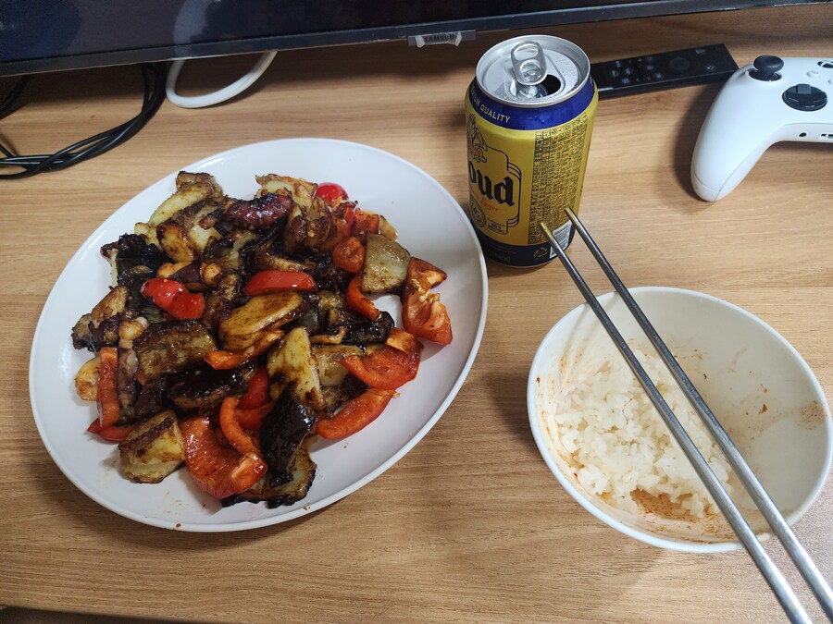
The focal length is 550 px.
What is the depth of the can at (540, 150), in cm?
31.1
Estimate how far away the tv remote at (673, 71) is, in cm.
42.7
